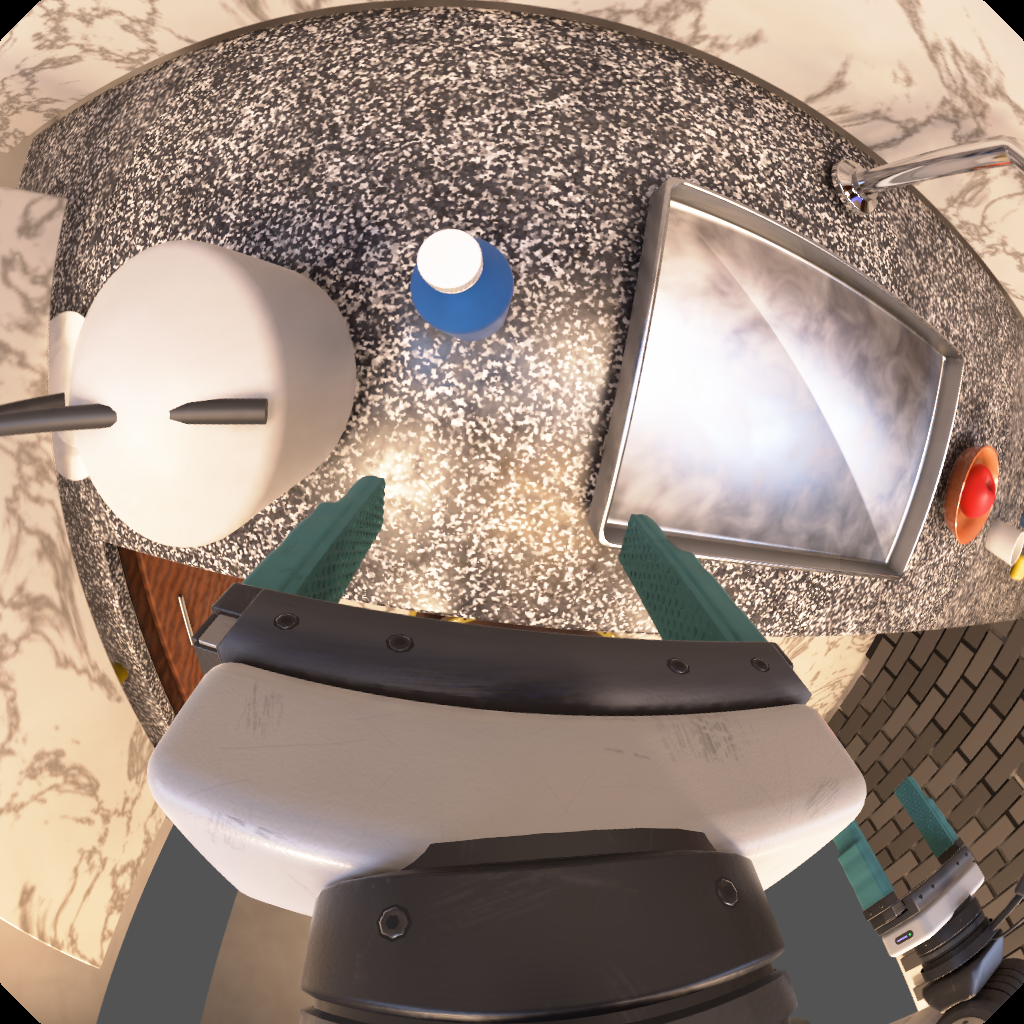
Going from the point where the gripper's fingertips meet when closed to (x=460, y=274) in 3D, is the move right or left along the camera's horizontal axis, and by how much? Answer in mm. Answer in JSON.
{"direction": "left", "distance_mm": 23}

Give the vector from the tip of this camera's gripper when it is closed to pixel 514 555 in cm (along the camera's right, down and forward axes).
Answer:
(0.5, 4.6, 29.4)

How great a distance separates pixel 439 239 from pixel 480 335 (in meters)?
0.14

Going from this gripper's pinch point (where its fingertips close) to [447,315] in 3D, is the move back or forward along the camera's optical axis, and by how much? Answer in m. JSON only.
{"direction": "forward", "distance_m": 0.051}

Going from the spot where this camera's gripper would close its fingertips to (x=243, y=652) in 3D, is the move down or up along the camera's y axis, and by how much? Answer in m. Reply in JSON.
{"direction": "down", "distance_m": 0.018}

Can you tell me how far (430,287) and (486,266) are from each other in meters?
0.04

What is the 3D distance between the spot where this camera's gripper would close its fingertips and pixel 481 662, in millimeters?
122

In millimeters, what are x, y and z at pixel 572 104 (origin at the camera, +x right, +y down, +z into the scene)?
(65, -435, 294)

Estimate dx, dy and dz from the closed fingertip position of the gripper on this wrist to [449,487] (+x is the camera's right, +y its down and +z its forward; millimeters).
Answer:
(-65, -30, 262)

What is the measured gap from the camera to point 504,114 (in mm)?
299

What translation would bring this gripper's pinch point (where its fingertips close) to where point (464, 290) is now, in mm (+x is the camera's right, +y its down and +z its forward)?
(-22, -119, 10)

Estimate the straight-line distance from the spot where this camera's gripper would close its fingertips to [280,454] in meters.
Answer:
0.17

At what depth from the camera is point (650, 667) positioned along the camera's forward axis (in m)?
0.07

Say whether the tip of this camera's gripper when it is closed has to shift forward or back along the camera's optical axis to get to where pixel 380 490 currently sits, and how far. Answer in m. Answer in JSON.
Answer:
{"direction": "back", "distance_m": 0.019}

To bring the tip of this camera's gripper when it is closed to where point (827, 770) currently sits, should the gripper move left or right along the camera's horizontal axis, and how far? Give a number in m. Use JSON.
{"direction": "right", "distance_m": 0.053}

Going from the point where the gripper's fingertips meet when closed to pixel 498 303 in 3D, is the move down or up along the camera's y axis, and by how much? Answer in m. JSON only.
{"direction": "up", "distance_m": 0.135}

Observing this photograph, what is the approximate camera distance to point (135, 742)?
512mm

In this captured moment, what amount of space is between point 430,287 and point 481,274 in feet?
0.10

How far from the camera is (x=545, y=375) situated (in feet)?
1.34

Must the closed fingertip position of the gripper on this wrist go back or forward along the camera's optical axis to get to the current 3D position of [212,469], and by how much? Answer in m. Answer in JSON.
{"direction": "forward", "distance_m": 0.030}
